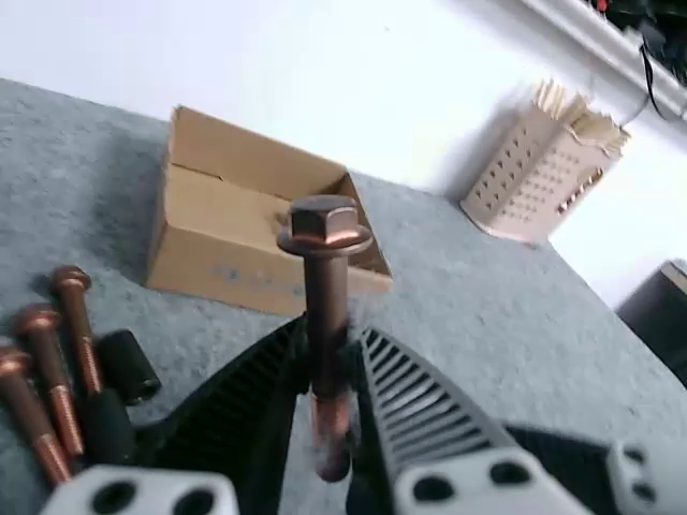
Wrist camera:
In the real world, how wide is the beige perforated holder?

Probably around 11.5 cm.

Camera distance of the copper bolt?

About 10.0 cm from the camera.

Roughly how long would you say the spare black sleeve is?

3.6 cm, roughly.

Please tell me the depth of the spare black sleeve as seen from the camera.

About 22.1 cm from the camera.

